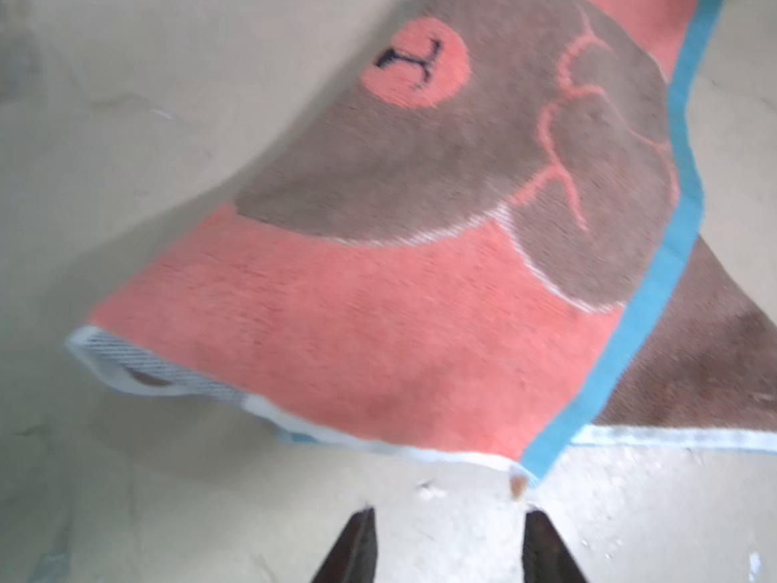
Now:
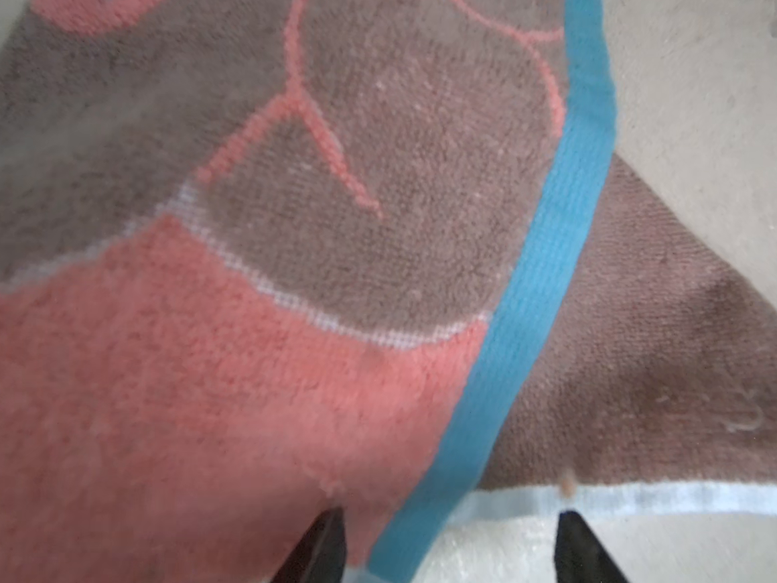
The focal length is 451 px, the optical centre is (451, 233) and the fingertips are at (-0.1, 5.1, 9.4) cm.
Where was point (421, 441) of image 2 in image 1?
[579, 373]
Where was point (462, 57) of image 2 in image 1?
[632, 156]
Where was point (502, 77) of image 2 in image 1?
[650, 169]
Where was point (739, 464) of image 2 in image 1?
[761, 419]
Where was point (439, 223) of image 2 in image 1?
[612, 245]
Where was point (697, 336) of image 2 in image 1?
[733, 345]
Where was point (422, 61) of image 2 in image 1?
[616, 157]
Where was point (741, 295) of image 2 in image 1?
[762, 322]
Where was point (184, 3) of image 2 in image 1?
[467, 100]
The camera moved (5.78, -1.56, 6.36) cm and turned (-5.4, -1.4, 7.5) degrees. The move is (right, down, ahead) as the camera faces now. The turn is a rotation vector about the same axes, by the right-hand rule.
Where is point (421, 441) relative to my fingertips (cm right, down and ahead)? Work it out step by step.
Same point in image 1: (579, 373)
Lens distortion: small
With the camera's turn undone = (579, 373) rotated by (5.4, 1.4, -7.5) degrees = (602, 310)
Disparity in x = 602 - 421 = 181 px
Pixels from centre = 602 - 451 = 151 px
Depth = (focal length * move right - pixels from centre * move ahead) / disparity = (451 * 5.78 - 151 * 6.36) / 181 = (2606.78 - 960.36) / 181 = 1646.42 / 181 = 9.1 cm
Right of the camera: about -0.6 cm
Down from the camera: about 3.9 cm
From the fingertips = (right, down, depth) - fingertips = (-0.6, 3.9, 9.1) - (-0.1, 5.1, 9.4) = (-0.5, -1.2, -0.3) cm
Would closing now pinch that exact spot? maybe
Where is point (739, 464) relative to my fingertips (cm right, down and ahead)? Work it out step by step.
Same point in image 1: (761, 419)
Lens distortion: small
With the camera's turn undone = (761, 419) rotated by (5.4, 1.4, -7.5) degrees = (787, 332)
Disparity in y = 332 - 464 = -132 px
Pixels from centre = 332 - 233 = 99 px
Depth = (focal length * move down - pixels from centre * move ahead) / disparity = (451 * (-1.56) - 99 * 6.36) / (-132) = (-703.56 - 629.64) / (-132) = -1333.2 / (-132) = 10.1 cm
Right of the camera: about 6.5 cm
Down from the camera: about 4.9 cm
From the fingertips = (right, down, depth) - fingertips = (6.5, 4.9, 10.1) - (-0.1, 5.1, 9.4) = (6.6, -0.2, 0.7) cm
Would closing now pinch that exact spot? no
